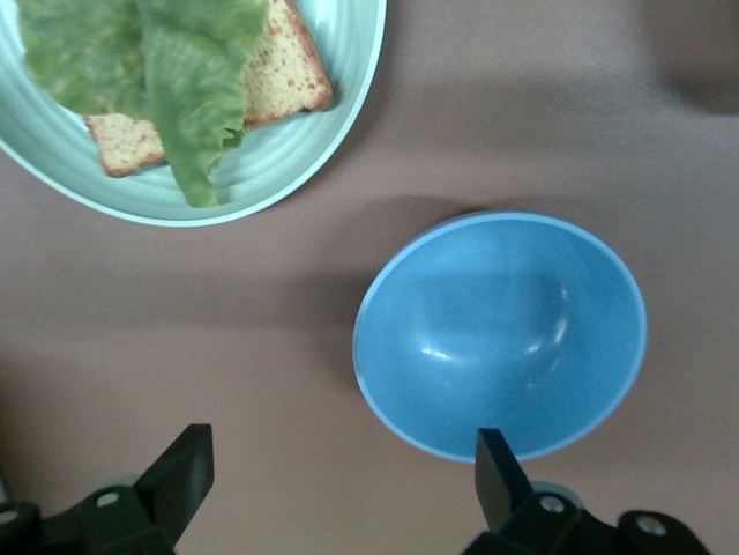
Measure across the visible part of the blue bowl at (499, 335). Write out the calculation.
Actual size ≈ 13.5 cm
Opposite edges: (353, 337), (647, 337)
Size in the image = 647 − 353 = 294 px
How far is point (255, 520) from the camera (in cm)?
33.8
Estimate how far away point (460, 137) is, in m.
0.225
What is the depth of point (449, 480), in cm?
31.6
